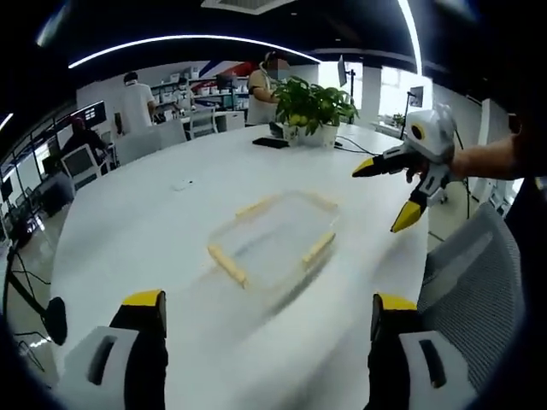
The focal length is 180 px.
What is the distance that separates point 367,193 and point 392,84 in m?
5.33

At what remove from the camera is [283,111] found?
794 mm

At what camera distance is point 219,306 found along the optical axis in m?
0.20

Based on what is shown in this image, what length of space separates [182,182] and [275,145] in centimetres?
43.1

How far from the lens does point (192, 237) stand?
11.91 inches

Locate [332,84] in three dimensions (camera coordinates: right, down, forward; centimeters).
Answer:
(200.6, -415.5, 462.9)

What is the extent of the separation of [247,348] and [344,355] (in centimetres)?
11.1

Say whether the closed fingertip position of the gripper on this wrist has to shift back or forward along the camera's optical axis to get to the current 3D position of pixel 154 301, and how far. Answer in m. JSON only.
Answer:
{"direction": "back", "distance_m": 0.047}

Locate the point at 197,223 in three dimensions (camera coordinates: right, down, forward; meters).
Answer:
(-0.144, 0.025, 0.333)

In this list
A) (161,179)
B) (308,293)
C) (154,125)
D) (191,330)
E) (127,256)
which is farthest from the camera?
(154,125)

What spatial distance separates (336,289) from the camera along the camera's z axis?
22.0 cm

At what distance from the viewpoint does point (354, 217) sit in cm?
35.1

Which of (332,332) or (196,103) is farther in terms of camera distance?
(196,103)

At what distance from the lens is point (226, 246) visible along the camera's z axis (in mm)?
288

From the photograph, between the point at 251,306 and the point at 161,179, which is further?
the point at 161,179

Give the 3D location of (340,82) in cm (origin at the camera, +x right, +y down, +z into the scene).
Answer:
(88.3, -162.6, 174.4)

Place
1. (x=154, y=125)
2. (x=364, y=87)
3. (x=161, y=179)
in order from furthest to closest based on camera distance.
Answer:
(x=364, y=87)
(x=154, y=125)
(x=161, y=179)

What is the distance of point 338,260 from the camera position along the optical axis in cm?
26.3

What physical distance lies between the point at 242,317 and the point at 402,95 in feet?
18.28

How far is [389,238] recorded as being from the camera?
0.29 m

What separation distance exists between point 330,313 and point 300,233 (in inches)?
5.99

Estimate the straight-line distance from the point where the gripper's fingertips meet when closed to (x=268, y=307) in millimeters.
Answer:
104

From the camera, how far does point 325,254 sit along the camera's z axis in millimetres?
273

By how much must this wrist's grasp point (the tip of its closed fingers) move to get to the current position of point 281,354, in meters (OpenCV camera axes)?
(0.014, 0.106, 0.028)

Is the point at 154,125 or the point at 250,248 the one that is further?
the point at 154,125

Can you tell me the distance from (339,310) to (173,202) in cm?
41.2

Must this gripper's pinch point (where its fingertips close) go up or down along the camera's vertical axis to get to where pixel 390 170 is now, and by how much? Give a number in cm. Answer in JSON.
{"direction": "up", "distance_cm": 11.9}
